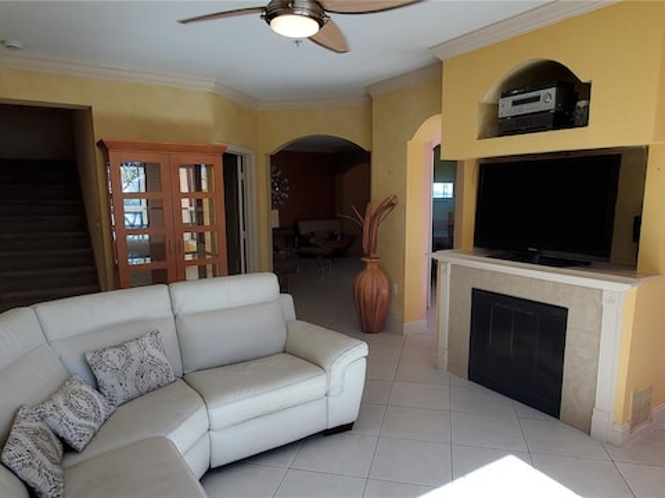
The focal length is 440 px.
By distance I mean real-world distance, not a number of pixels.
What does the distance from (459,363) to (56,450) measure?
274 cm

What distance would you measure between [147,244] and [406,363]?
8.42 feet

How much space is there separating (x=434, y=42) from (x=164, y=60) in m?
2.29

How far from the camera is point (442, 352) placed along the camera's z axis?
11.9ft

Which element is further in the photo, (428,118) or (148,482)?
(428,118)

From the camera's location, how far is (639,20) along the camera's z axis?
2246 millimetres

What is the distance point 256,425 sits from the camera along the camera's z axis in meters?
2.40

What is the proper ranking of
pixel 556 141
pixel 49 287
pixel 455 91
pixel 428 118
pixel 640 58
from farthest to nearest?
pixel 49 287
pixel 428 118
pixel 455 91
pixel 556 141
pixel 640 58

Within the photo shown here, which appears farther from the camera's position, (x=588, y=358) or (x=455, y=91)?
(x=455, y=91)

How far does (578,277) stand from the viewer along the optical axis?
2595mm

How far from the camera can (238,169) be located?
5.41 meters

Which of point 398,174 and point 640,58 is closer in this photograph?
point 640,58

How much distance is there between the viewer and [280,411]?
2470mm

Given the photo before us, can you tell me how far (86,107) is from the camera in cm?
417

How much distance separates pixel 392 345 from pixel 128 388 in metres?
2.61

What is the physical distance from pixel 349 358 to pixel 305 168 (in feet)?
25.3

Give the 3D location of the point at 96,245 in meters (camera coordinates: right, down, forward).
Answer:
(-2.75, -0.04, 5.23)

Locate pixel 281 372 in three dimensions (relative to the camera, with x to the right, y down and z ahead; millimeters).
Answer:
(-293, 727, 2574)

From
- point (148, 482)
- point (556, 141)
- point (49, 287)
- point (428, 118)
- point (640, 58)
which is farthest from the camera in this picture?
point (49, 287)

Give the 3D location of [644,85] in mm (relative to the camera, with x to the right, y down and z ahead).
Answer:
(1651, -866, 2243)

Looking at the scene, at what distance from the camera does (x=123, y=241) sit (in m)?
3.91

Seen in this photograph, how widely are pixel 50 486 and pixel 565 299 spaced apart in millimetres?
2763

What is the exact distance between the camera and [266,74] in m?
4.19
